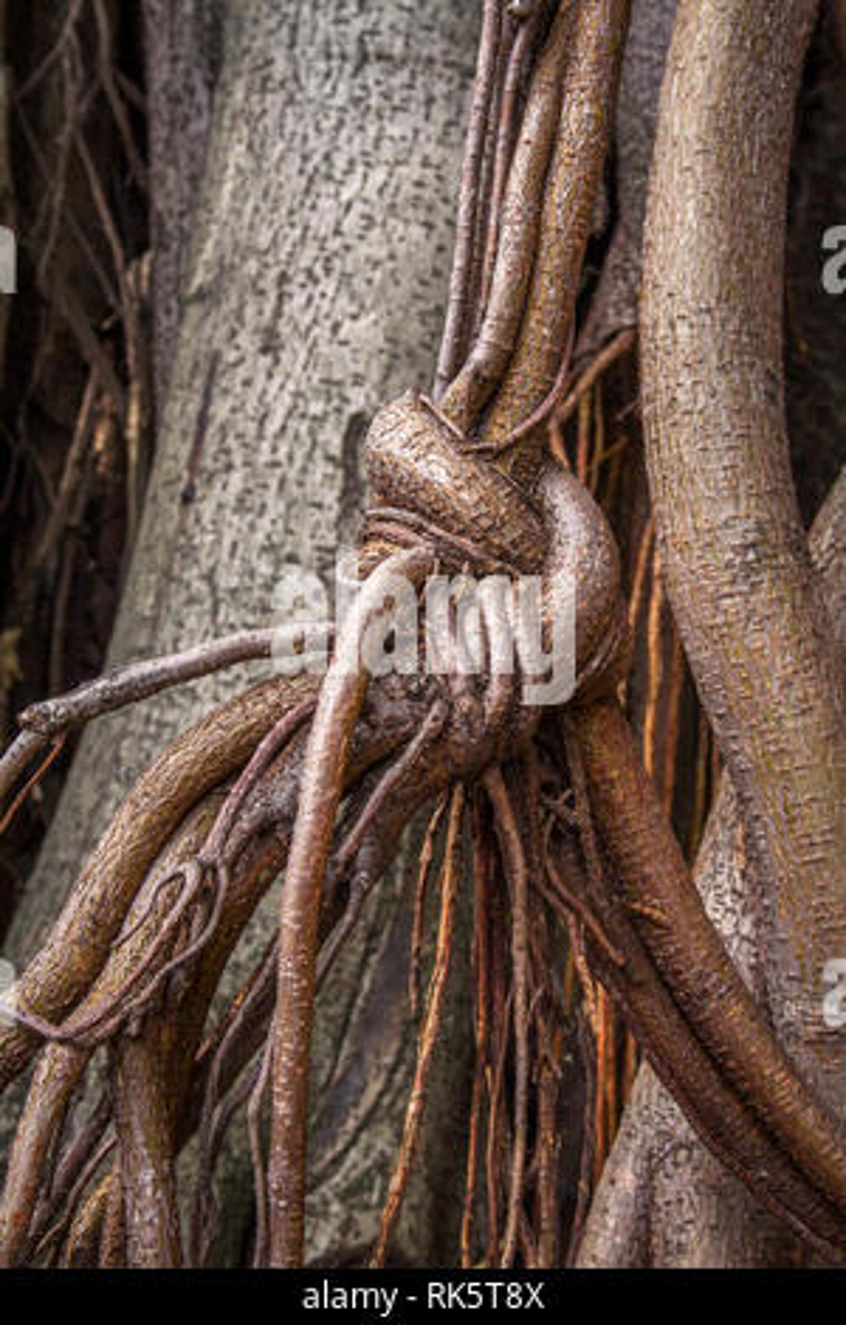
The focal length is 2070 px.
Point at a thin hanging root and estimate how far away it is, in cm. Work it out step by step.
Position in the image: (308, 897)
Endpoints: (274, 1264), (387, 559)
Span in the image = √((387 - 274)² + (1264 - 559)²) = 714 px
True span ≈ 45.0 cm
Depth = focal length · true span / span in the image = 2070 · 45.0 / 714 = 130.5 cm
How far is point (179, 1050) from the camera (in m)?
1.407
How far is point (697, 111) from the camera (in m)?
1.545
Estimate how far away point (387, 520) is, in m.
1.442
